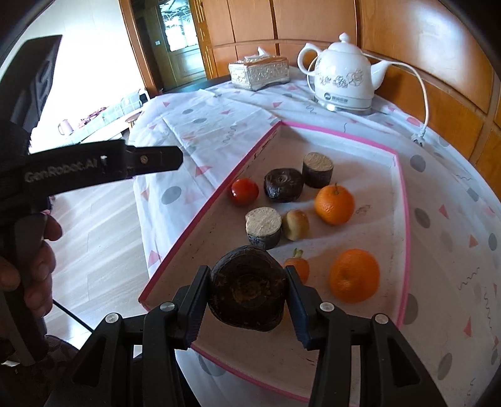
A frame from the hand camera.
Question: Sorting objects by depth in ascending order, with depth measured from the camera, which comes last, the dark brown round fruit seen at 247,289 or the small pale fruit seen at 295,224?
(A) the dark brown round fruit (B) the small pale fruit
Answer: B

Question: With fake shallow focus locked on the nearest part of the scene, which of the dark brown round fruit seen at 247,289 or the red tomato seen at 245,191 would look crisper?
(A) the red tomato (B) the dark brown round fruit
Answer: B

